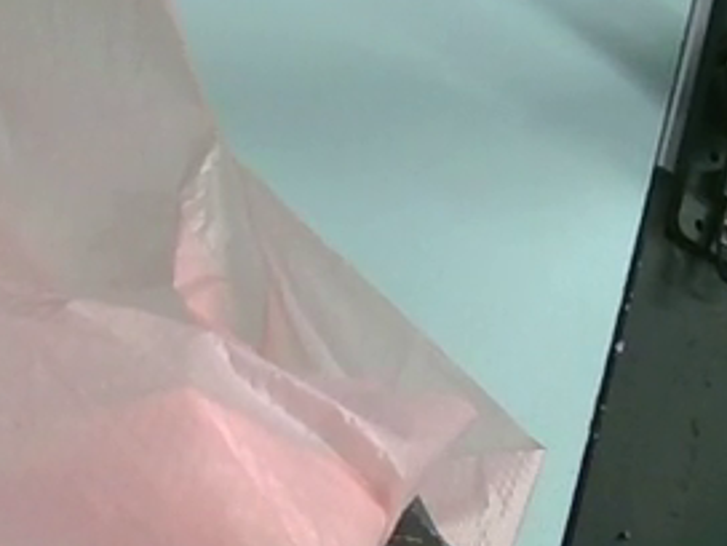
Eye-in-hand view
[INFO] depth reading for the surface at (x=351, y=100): 45.5 cm
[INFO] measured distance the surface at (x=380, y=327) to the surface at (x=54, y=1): 18.2 cm
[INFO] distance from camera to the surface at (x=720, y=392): 53.4 cm
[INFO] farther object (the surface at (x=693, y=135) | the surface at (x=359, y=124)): the surface at (x=693, y=135)
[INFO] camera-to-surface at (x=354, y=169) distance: 45.0 cm
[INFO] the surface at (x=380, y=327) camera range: 44.3 cm
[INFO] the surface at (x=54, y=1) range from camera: 40.9 cm
